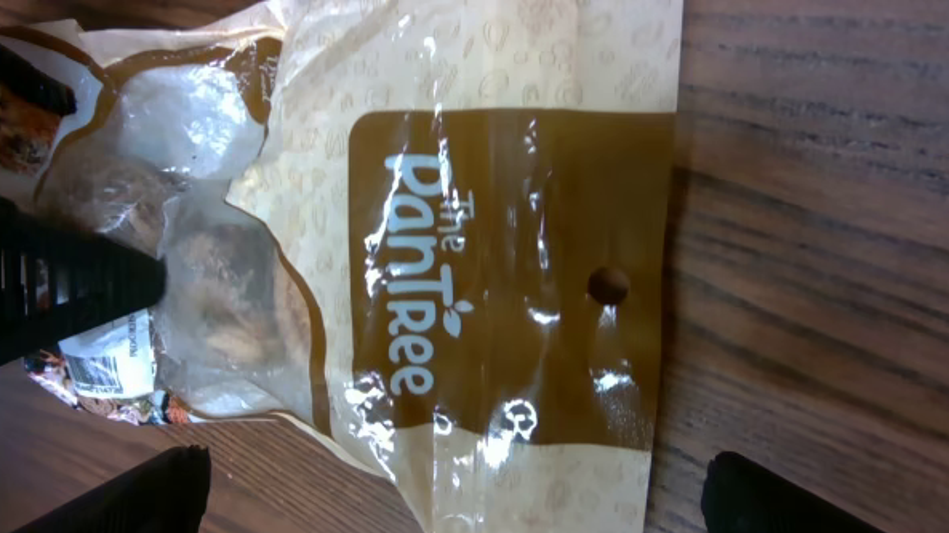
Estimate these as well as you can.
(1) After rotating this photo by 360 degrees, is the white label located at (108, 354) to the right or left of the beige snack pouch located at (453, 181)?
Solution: Left.
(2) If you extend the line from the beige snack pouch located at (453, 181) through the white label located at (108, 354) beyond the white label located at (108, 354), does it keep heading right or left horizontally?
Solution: Left.
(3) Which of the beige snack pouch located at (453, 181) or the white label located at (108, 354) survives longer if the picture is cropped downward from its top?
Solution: The white label.
